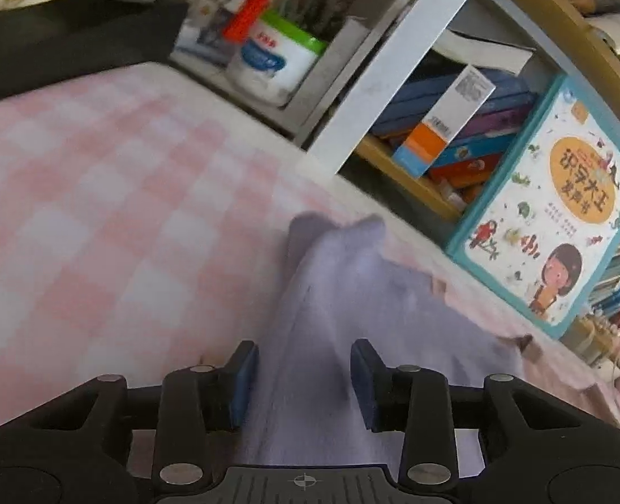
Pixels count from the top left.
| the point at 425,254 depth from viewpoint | 428 mm |
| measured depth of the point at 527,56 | 416 mm |
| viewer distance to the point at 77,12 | 244 mm |
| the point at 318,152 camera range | 445 mm |
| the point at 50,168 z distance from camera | 180 mm |
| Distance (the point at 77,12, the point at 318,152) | 282 mm |
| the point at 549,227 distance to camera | 481 mm |
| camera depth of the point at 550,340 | 505 mm |
